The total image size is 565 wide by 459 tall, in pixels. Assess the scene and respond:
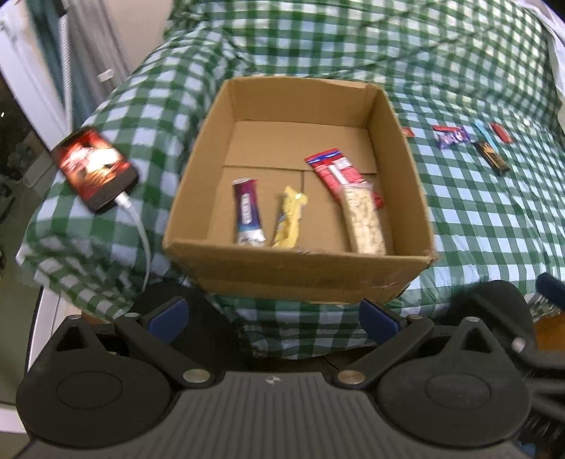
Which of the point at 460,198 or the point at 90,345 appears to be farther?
the point at 460,198

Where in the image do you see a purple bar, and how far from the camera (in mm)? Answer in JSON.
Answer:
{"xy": [247, 212], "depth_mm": 354}

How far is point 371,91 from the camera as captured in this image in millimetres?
387

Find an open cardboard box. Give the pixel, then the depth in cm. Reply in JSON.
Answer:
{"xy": [297, 272], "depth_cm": 26.2}

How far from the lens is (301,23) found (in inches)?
20.02

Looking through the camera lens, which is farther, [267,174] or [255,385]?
[267,174]

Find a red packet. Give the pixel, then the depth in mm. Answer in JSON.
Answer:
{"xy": [335, 170], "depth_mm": 397}

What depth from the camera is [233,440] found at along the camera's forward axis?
3.8 cm

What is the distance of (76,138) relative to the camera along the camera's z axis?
10.59 inches

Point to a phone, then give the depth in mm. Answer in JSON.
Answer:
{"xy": [94, 170], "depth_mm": 251}

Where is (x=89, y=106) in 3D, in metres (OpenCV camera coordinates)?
(-0.595, -0.416, 0.611)

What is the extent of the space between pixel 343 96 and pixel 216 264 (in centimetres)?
36.2

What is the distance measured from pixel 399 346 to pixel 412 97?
2.374 ft

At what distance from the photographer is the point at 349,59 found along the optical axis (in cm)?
55.1

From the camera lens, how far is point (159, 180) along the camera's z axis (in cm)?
31.3

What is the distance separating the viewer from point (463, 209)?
0.389 m

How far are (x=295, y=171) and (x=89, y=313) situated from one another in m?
0.449

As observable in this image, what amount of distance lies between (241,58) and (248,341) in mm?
657

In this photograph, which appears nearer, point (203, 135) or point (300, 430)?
point (300, 430)

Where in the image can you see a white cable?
(146,252)

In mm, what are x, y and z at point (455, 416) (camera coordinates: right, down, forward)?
(39, 39, 36)

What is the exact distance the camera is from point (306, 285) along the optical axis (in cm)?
29.3

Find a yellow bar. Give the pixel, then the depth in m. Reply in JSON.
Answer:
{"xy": [290, 222], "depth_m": 0.334}
